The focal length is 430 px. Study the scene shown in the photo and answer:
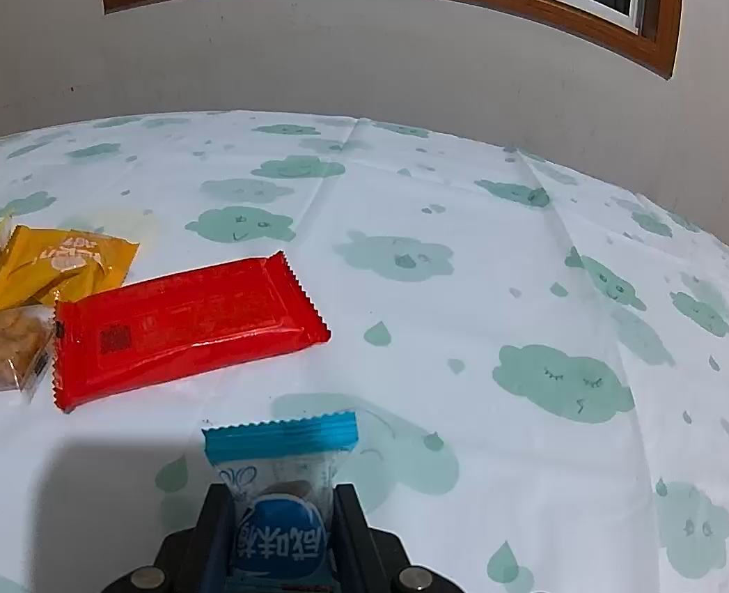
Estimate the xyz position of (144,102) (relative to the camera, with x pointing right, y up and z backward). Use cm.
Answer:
(-61.6, 62.4, -108.4)

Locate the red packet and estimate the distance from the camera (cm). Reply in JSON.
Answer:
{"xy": [184, 327], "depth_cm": 15.5}

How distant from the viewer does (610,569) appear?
0.110m

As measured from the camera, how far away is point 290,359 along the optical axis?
6.54 inches

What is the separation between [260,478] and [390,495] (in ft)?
0.153

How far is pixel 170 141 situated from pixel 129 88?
97.5cm

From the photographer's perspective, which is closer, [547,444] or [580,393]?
[547,444]

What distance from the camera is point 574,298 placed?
232 millimetres

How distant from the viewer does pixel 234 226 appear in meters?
0.245

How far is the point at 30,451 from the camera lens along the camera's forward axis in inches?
4.49

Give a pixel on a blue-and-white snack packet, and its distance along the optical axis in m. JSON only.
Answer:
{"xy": [281, 529], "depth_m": 0.089}

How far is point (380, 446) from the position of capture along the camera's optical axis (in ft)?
0.460

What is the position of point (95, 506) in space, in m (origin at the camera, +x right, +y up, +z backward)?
(-0.085, -0.065, -0.104)

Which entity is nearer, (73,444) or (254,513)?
(254,513)

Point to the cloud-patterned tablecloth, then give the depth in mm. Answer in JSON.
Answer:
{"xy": [497, 265], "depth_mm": 245}

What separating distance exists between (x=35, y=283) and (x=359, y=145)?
30.0 cm

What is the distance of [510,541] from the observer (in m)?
0.117

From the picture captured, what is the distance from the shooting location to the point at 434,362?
176mm

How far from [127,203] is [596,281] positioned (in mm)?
322
